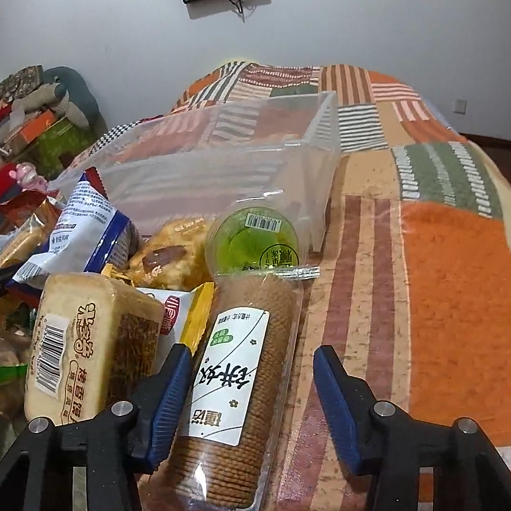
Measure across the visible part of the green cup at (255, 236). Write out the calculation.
Actual size ≈ 5.3 cm
Endpoints: (206, 242), (296, 232)
Size in pixels = √((296 − 206)² + (242 − 232)²) = 91 px
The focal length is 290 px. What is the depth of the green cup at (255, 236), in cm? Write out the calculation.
Distance = focal length × actual size / size in pixels = 290 × 5.3 / 91 = 16.9 cm
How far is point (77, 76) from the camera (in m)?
1.196
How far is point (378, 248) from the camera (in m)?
0.183
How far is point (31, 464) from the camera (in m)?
0.047
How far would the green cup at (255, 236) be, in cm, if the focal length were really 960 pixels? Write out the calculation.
Distance = focal length × actual size / size in pixels = 960 × 5.3 / 91 = 55.9 cm
